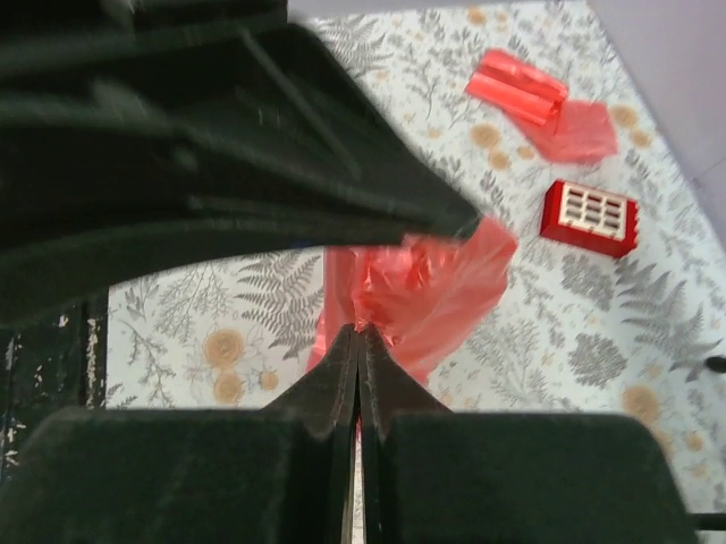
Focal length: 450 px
- Based on this photo, what's the distance between the surface at (634, 144) and the surface at (59, 52)? I need it in inches. No need to be exact. Leave out the unit.
= 26
- closest to cam between the surface at (516, 77) and the surface at (47, 255)?
= surface at (47, 255)
- When you look at this picture and think about how far things are from the camera, which would you say is nearer, the surface at (634, 144) or the surface at (161, 32)?
= surface at (161, 32)
- Depth difference? the surface at (694, 70) vs. the surface at (59, 52). I need it in inches. No need to be exact. Leave out the unit.
= 18
- In this picture, how far from the camera is the surface at (213, 315)? I need it in inches. No need to be exact. Leave out the unit.
= 18
